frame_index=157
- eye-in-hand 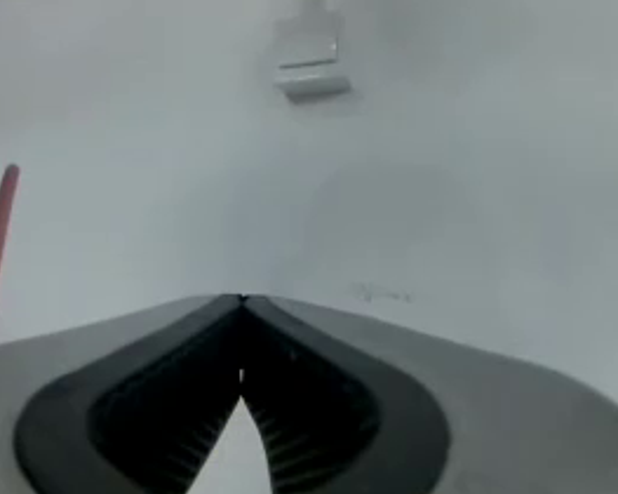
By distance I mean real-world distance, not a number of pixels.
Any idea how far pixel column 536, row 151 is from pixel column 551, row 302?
About 14.1 cm.
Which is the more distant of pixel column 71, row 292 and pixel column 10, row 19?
Pixel column 10, row 19.
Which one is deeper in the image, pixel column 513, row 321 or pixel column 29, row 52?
Pixel column 29, row 52.
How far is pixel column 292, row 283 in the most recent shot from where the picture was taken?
About 39.7 cm.
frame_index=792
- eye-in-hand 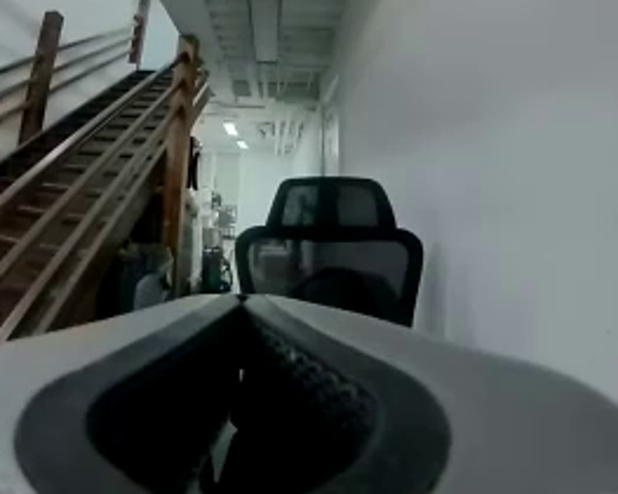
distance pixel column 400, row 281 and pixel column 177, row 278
About 195.5 cm.
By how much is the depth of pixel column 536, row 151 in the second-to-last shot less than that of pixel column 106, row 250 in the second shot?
144.5 cm.
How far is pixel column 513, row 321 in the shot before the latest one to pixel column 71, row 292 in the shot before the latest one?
About 58.1 cm.
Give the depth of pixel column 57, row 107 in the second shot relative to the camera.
About 294.8 cm.
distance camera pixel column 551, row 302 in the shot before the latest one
About 32.6 cm.
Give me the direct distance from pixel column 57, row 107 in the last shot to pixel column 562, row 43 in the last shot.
About 408.6 cm.
